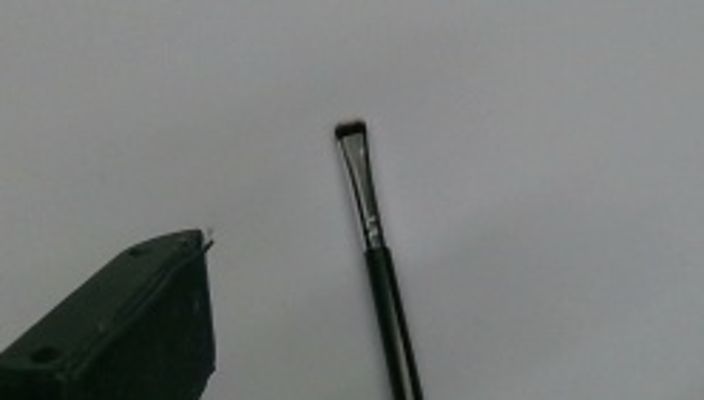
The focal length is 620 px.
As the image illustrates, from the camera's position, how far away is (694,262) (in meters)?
0.17

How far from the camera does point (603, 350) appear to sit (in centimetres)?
15.9

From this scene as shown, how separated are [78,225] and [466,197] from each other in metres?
0.12

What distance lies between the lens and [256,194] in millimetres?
189

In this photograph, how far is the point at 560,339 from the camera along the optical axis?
0.16m

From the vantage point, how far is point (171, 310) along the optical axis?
0.09 metres

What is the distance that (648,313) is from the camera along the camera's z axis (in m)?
0.16

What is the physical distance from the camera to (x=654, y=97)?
0.665 feet

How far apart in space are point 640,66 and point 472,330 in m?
0.12

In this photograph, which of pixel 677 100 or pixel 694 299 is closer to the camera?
pixel 694 299

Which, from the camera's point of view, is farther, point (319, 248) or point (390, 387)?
point (319, 248)

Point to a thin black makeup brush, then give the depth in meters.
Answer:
(393, 310), 0.166 meters

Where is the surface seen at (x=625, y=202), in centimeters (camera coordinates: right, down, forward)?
(8.4, 0.1, 18.2)

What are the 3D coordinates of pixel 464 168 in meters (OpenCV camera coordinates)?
(0.035, -0.010, 0.191)

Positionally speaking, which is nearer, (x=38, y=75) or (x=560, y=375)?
(x=560, y=375)

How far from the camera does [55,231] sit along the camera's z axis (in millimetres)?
185

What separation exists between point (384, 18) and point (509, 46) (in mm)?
46

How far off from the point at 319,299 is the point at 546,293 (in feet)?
0.21
